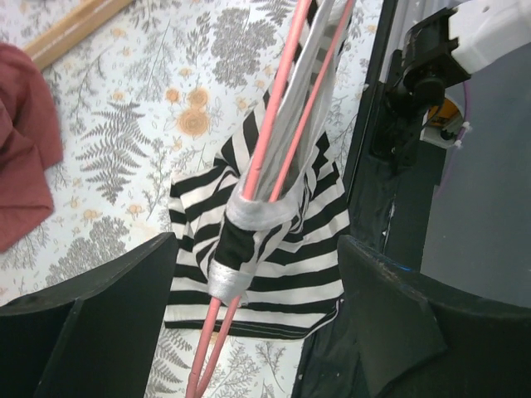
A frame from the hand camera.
The TCP must translate sideways to align with the striped fabric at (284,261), by 3 centimetres to the right.
The remaining forward travel before the fingers are even with the striped fabric is 13 centimetres.
